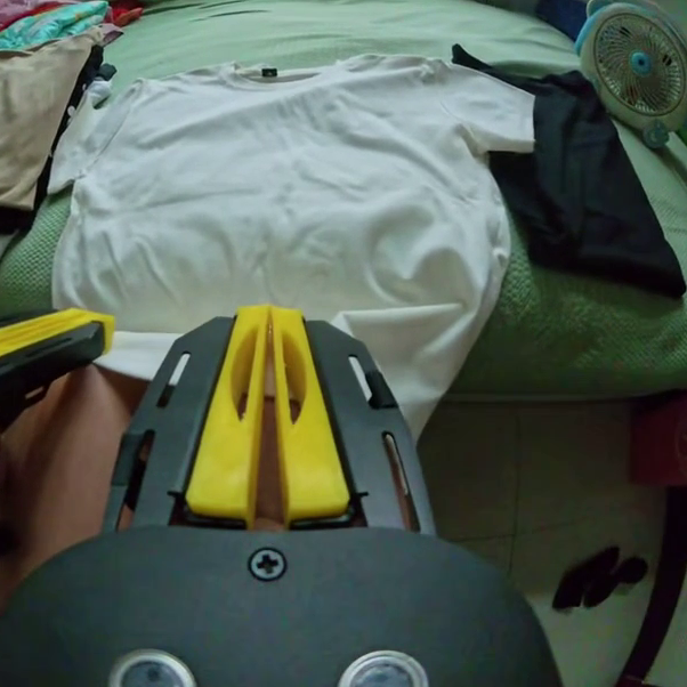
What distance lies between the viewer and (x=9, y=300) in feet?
0.830

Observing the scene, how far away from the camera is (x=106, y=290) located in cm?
25.5

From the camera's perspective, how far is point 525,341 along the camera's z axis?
0.906ft

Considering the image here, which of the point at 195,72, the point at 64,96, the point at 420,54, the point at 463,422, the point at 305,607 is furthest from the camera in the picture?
the point at 463,422

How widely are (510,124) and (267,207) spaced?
31.0 centimetres

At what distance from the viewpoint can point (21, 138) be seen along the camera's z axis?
216 mm

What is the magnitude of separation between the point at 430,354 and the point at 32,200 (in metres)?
0.498

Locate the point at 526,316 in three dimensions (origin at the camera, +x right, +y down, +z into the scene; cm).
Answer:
(16.7, -2.1, 26.7)

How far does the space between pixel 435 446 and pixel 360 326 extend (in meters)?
0.548

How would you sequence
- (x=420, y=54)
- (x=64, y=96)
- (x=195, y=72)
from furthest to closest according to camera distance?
(x=420, y=54) > (x=195, y=72) > (x=64, y=96)

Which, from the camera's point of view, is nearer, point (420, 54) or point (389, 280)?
point (389, 280)

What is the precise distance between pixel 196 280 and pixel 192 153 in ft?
0.565

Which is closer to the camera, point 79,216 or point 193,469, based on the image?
point 193,469

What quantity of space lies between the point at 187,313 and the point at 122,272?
0.086m

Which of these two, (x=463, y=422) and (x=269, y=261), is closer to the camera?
(x=269, y=261)

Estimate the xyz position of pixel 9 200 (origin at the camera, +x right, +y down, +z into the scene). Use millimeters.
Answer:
(-406, -176, 222)

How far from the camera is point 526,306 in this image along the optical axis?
265 millimetres

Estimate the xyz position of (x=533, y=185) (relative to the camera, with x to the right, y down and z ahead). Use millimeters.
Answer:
(198, -151, 271)

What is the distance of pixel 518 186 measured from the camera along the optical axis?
0.279 meters

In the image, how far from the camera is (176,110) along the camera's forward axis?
0.323 metres

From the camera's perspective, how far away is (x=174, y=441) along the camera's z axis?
0.213ft

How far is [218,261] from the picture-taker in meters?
0.256

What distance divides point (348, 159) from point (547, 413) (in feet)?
2.503
